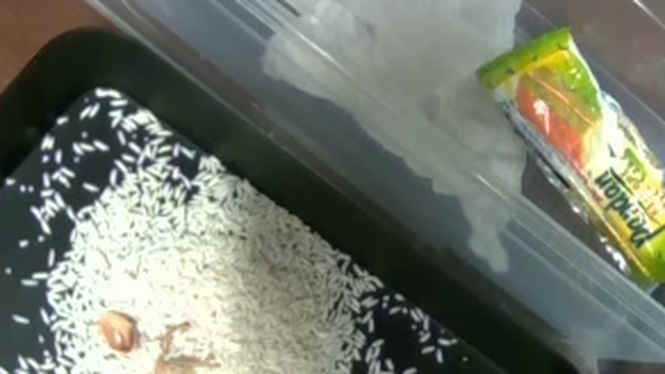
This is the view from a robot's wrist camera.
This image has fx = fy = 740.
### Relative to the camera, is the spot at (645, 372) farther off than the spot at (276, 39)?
Yes

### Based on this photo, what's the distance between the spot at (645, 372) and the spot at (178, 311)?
0.232 meters

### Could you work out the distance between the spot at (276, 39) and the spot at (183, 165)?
0.086 meters

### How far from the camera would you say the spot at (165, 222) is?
0.321 meters

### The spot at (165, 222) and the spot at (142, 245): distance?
0.014 meters

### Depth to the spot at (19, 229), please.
0.306 meters

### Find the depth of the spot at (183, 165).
0.328 meters

